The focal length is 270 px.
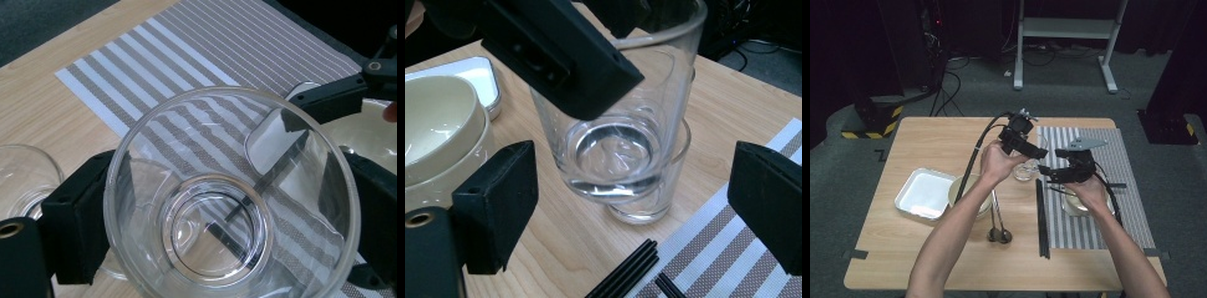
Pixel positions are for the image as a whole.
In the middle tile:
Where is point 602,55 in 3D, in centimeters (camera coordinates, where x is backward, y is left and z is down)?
(-6.7, 0.0, -2.3)

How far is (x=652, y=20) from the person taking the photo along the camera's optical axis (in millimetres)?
140

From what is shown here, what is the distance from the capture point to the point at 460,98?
0.877 feet

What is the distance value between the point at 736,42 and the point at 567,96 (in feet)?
5.989

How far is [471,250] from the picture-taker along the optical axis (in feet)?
0.219

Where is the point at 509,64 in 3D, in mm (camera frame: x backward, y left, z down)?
(-72, 25, -23)

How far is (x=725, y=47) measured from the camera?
1.533 m

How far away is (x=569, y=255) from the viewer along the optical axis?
226mm

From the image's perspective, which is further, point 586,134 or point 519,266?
point 519,266

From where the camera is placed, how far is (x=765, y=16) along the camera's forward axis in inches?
62.14

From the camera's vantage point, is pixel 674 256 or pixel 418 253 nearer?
pixel 418 253

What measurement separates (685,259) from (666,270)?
18 millimetres

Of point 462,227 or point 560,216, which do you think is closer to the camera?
point 462,227

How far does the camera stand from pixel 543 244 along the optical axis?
0.234 meters

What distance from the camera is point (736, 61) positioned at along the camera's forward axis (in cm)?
153.3

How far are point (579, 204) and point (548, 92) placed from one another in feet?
0.634

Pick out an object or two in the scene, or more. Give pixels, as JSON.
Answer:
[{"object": "glass", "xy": [622, 117]}]

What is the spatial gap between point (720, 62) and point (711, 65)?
129.5 cm
